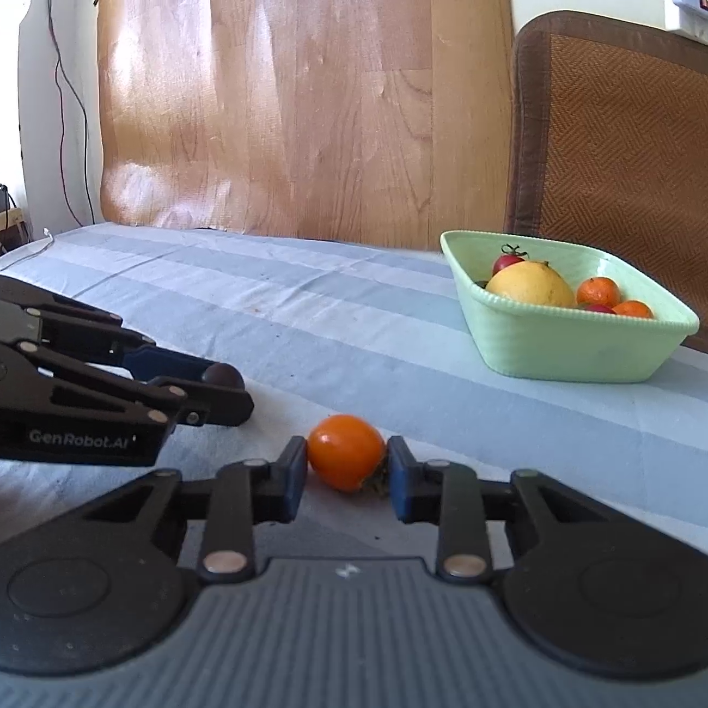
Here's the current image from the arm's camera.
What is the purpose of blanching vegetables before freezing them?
Blanching slows the enzyme activity that would otherwise diminish their colour, flavour and texture.

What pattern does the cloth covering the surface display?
The cloth displays broad stripes in pale and bluish-grey tones.

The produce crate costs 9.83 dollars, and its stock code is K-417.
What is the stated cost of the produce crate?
The stated cost of the produce crate is 9.83 dollars.

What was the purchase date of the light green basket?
The photo cannot show that.

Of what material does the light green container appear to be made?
It appears to be made of plastic.

Is the width of the orange tomato at column 346, row 451 above 6 cm? Return a boolean.
false

